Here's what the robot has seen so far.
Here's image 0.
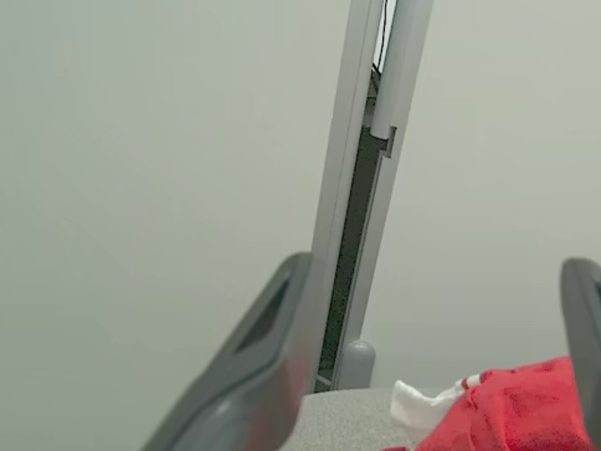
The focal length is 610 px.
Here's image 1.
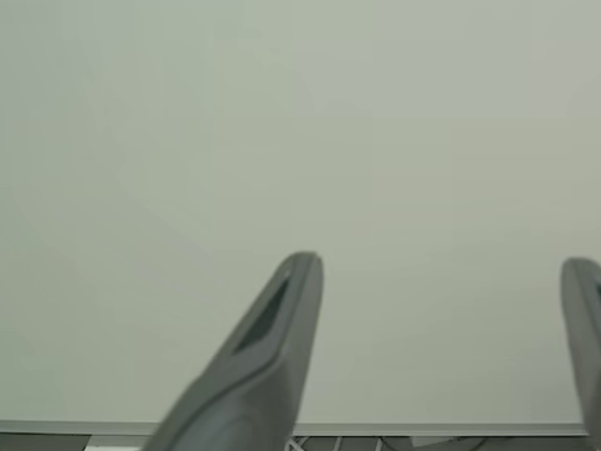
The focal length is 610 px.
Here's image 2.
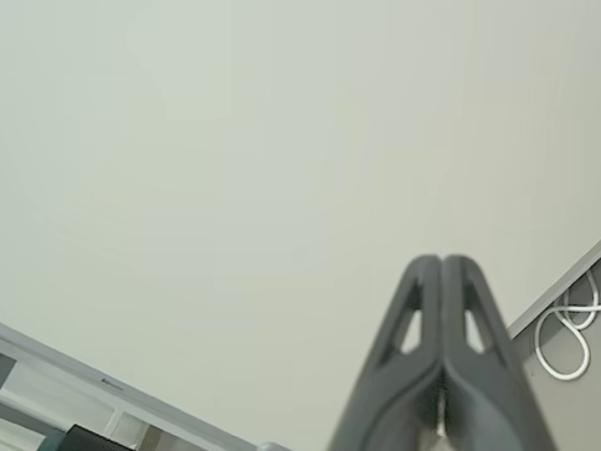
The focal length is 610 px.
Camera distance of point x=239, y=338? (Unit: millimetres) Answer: 946mm
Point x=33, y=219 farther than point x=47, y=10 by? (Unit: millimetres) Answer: 143mm
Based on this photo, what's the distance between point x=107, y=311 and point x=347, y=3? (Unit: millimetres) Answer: 557mm
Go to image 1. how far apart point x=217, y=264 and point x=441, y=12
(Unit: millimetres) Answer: 409mm
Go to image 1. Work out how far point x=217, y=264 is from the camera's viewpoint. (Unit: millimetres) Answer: 806mm
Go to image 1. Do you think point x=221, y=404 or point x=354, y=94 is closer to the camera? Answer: point x=221, y=404
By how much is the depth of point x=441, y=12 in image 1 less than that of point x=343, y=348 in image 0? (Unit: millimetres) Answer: 105mm
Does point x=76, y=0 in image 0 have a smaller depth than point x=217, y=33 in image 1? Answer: yep
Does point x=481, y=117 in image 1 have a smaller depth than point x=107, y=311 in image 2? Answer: yep
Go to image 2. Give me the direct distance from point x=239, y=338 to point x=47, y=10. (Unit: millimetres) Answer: 485mm
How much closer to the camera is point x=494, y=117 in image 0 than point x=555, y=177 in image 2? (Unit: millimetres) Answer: 97mm
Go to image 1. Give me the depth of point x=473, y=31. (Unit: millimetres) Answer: 632mm
